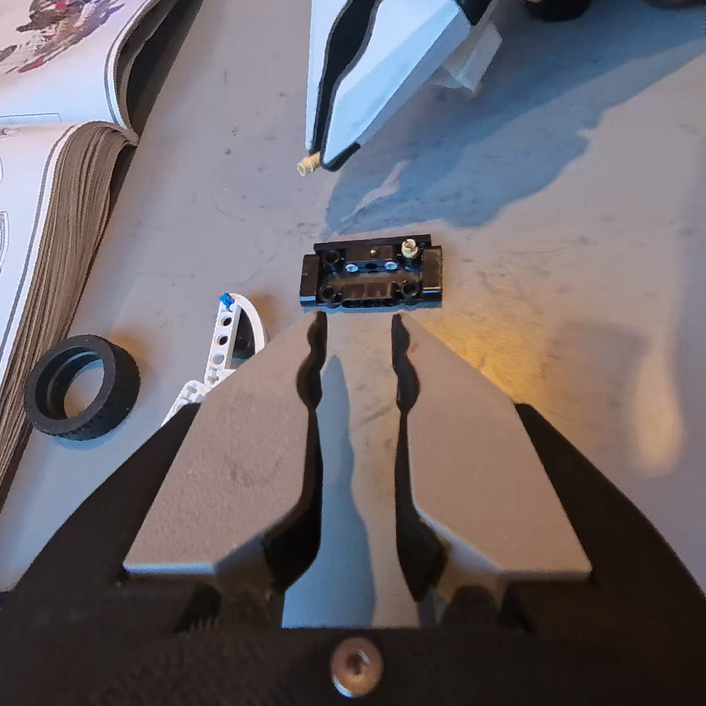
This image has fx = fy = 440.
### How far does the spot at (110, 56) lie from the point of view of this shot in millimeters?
Approximately 226 mm

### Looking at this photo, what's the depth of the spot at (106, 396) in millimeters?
Approximately 172 mm

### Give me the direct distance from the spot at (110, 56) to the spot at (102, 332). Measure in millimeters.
Approximately 141 mm

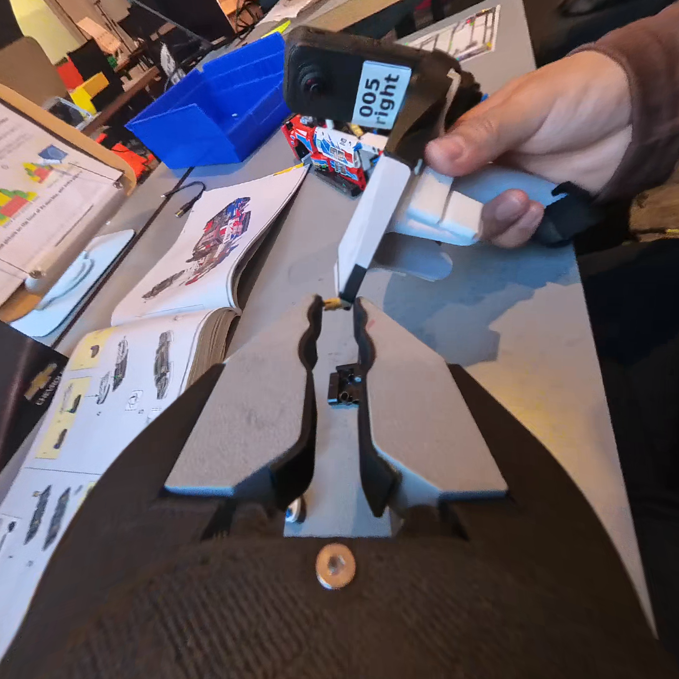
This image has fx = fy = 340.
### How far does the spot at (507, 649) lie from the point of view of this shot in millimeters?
Approximately 43 mm

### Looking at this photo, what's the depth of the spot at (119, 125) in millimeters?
Approximately 1854 mm

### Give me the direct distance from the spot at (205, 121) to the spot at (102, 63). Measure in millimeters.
Approximately 4445 mm

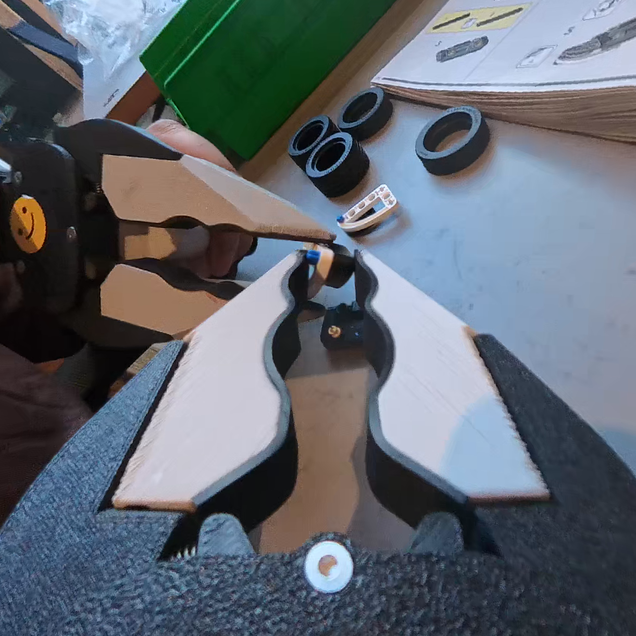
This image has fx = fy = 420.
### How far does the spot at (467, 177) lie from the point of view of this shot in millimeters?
Approximately 238 mm

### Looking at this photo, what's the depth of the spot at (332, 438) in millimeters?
Approximately 217 mm

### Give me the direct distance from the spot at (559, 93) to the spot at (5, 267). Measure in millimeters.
Approximately 427 mm

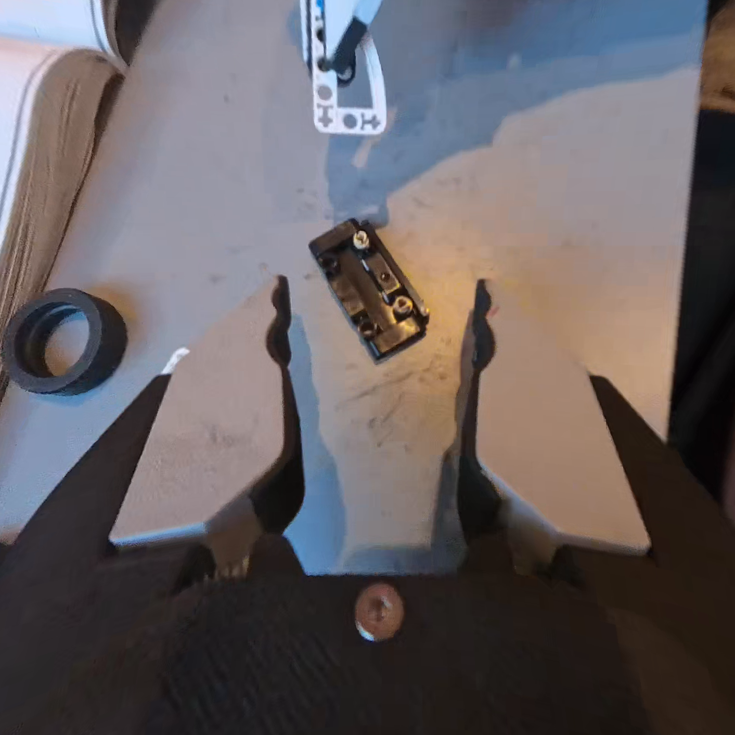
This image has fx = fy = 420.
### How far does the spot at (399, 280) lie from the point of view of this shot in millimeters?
Approximately 161 mm

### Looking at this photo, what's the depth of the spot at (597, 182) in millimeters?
Approximately 164 mm

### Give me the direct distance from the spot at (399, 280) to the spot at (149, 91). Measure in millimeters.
Approximately 163 mm

